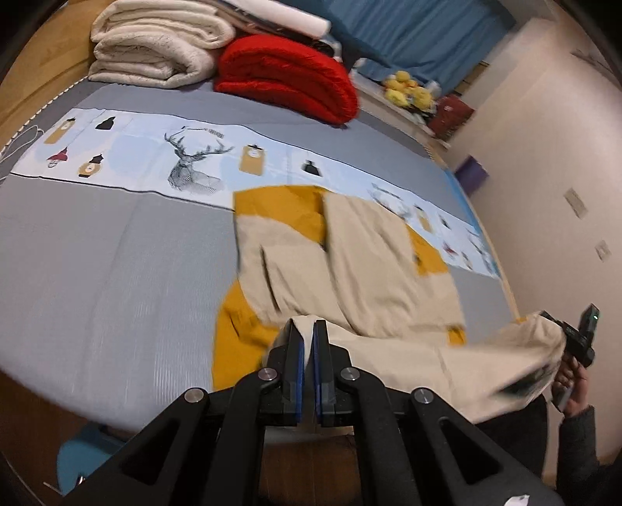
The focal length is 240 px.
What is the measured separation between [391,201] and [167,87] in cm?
88.0

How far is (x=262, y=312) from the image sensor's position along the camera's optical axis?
34.7 centimetres

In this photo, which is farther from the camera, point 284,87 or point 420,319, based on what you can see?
point 284,87

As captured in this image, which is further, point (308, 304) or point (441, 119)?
point (441, 119)

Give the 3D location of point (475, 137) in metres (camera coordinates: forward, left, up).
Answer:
(1.241, -1.191, 0.904)

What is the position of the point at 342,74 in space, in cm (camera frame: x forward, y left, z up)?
(67.7, -12.0, 69.7)

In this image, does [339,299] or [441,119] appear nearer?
[339,299]

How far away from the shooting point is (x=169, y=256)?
334 millimetres

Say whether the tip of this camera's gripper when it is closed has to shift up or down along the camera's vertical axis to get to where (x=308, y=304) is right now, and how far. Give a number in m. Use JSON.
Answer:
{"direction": "down", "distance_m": 0.033}

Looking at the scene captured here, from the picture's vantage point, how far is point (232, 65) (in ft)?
1.889

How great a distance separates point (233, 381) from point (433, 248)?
26.41 inches

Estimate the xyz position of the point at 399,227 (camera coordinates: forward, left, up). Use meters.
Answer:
(0.545, -0.214, 0.086)

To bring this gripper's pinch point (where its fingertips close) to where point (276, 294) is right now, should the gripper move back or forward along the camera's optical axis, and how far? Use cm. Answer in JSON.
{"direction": "forward", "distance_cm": 23.2}

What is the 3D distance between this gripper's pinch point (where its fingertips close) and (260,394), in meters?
0.066

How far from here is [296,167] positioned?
604 millimetres

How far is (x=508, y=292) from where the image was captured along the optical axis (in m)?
0.859

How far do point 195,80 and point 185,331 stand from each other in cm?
82.2

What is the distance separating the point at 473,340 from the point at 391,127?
1310mm

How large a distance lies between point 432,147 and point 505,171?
58.0 cm

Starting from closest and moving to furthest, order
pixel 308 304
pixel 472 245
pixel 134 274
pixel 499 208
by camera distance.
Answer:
pixel 134 274, pixel 308 304, pixel 472 245, pixel 499 208

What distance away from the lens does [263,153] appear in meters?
0.573

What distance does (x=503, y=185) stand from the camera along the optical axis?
117.2 cm

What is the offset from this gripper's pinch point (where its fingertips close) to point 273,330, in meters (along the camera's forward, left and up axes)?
(0.213, 0.053, -0.064)

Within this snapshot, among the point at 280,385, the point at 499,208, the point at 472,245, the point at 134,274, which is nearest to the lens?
the point at 280,385

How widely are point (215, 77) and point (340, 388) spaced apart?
40.59 inches

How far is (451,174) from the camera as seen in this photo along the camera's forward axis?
4.054 ft

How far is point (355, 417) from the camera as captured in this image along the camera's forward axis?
0.194 feet
